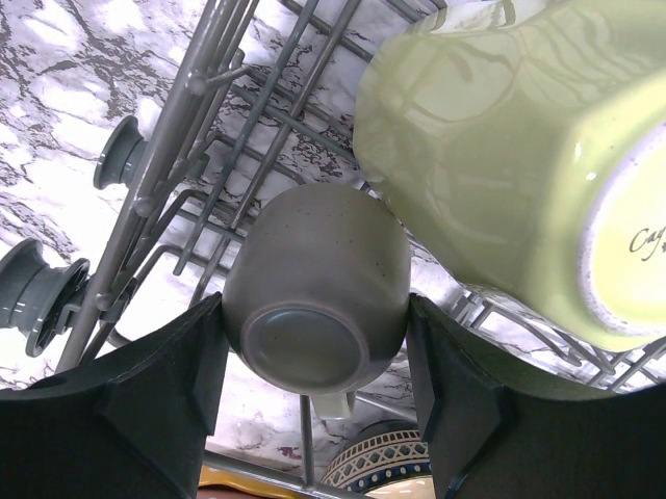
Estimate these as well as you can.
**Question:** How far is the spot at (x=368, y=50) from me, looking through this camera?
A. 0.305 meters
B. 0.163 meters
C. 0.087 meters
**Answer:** B

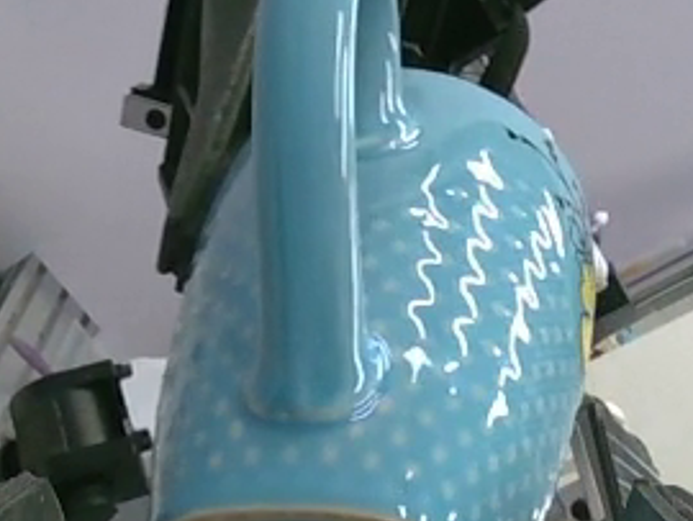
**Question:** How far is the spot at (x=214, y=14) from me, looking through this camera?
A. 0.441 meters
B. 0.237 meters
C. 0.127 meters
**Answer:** B

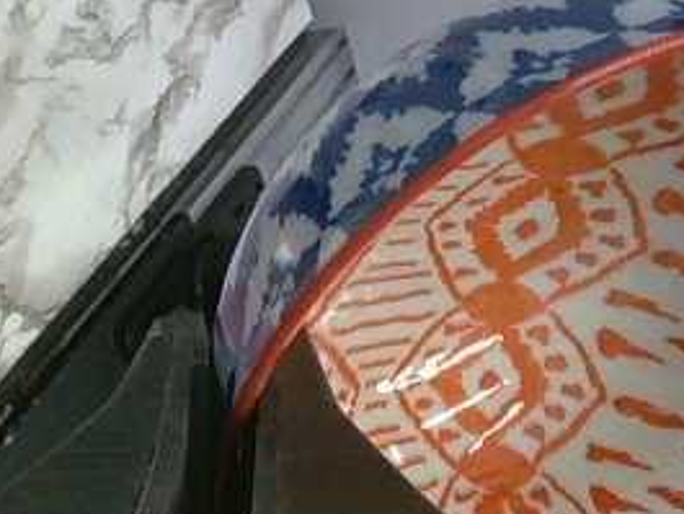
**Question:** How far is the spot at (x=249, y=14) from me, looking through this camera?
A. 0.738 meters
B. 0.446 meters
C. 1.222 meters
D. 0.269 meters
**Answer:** A

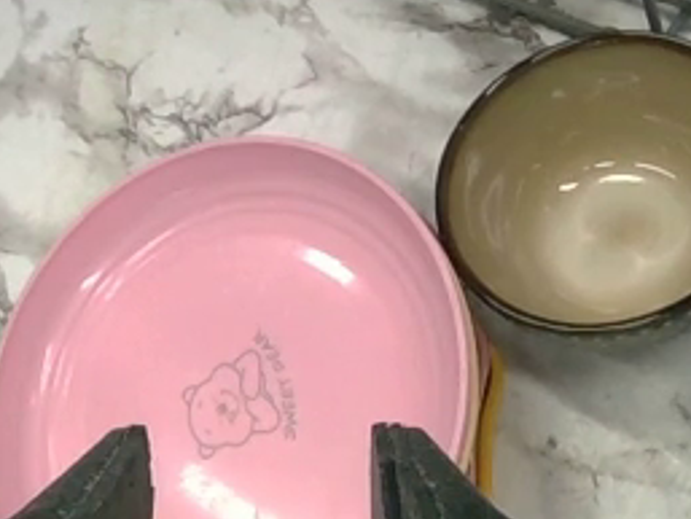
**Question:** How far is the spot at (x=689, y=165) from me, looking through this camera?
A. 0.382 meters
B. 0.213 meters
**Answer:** A

